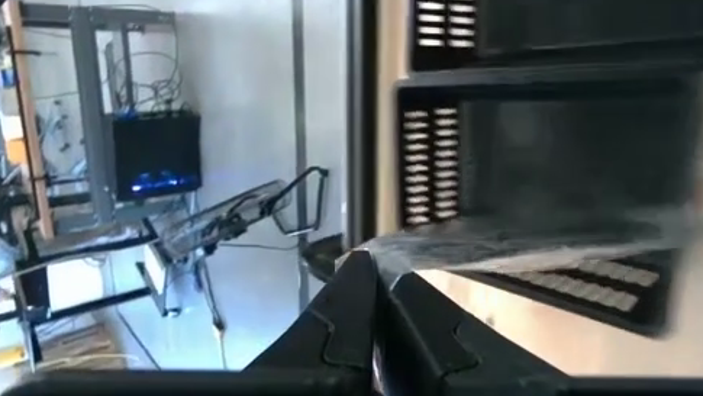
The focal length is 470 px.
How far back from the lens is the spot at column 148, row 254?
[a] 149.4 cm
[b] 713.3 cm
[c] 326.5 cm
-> [c] 326.5 cm
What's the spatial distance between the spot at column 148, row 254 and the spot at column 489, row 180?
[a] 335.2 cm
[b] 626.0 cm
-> [a] 335.2 cm
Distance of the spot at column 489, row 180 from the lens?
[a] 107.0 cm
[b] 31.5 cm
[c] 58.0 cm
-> [b] 31.5 cm
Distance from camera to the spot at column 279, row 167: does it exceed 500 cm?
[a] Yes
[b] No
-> [b] No
